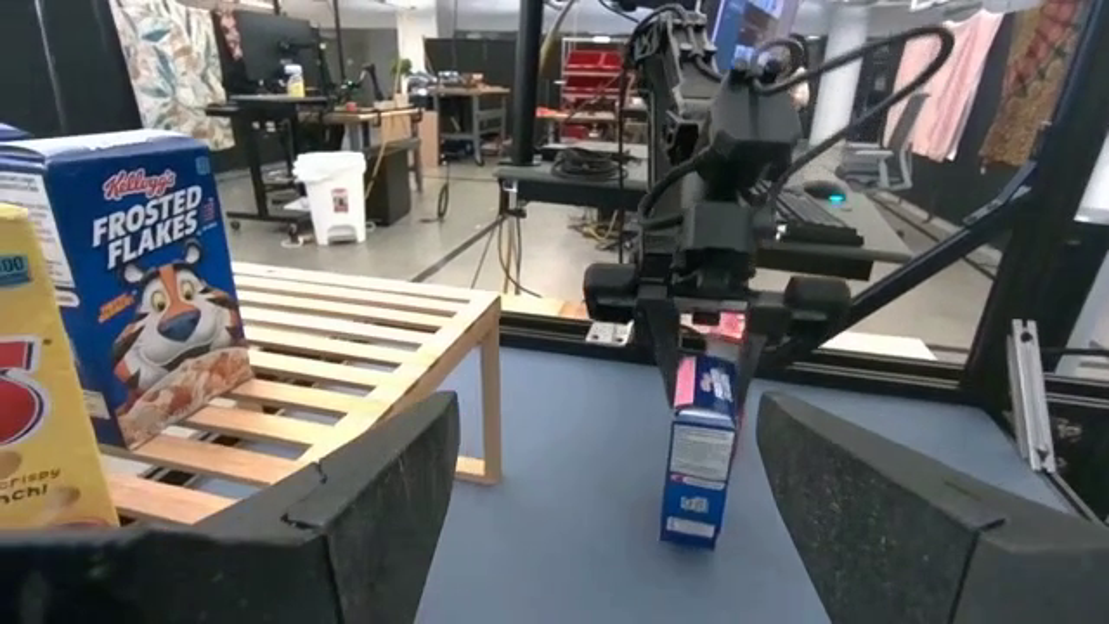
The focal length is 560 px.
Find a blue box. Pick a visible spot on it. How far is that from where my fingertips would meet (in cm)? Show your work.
Where the fingertips would meet: at (611, 415), depth ≈ 11.0 cm
Blue box: at (706, 409), depth ≈ 35.8 cm
Ahead = object depth - fingertip depth = 35.8 - 11.0 = 24.8 cm
Right of the fingertips ≈ 8.3 cm
Down from the fingertips ≈ 4.0 cm
Straight-line distance = sqrt(ahead^2 + right^2 + down^2) = sqrt(24.8^2 + 8.3^2 + 4.0^2) = 26.5 cm
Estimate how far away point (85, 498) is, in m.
0.15
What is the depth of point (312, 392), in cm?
28.5
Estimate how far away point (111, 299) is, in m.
0.22
